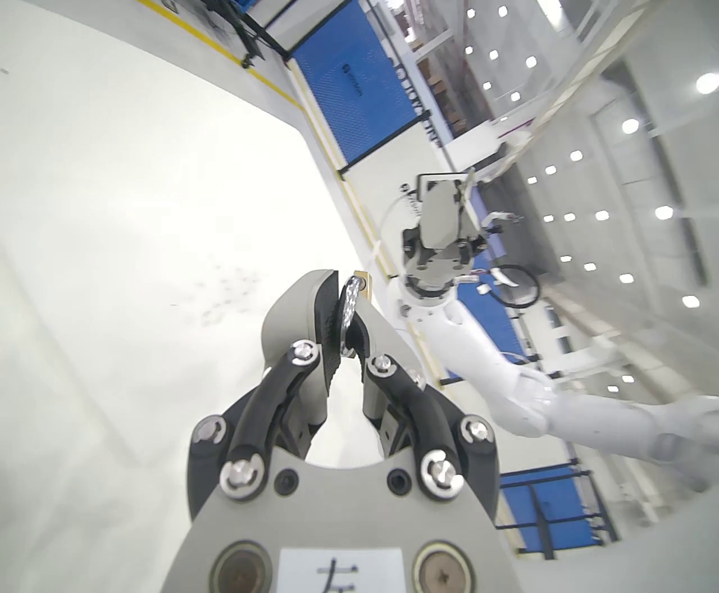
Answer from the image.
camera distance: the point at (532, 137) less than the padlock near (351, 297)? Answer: no
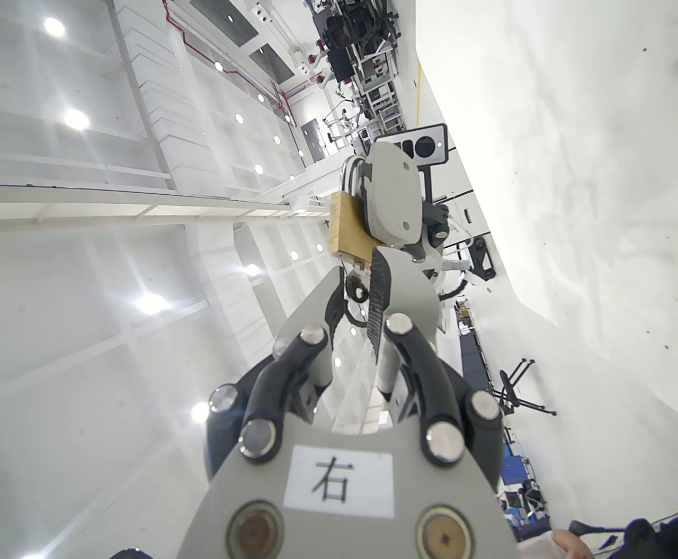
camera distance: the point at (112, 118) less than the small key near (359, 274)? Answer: no
